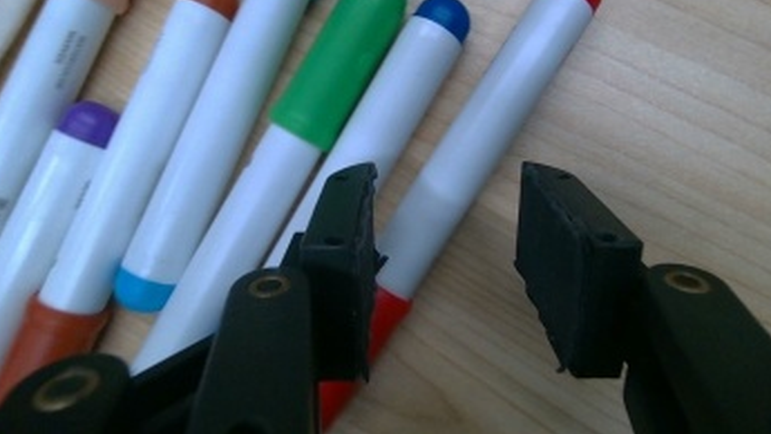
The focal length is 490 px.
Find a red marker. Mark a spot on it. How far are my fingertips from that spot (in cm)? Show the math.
Where the fingertips would meet: at (444, 196), depth ≈ 11.2 cm
Red marker: at (448, 184), depth ≈ 11.3 cm
Ahead = object depth - fingertip depth = 11.3 - 11.2 = 0.1 cm
Right of the fingertips ≈ 0.1 cm
Down from the fingertips ≈ -0.3 cm
Distance = √(ahead² + right² + down²) = √(0.1² + 0.1² + (-0.3)²) = 0.3 cm
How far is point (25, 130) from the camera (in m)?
0.121
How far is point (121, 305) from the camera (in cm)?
12.6
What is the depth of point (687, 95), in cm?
12.4
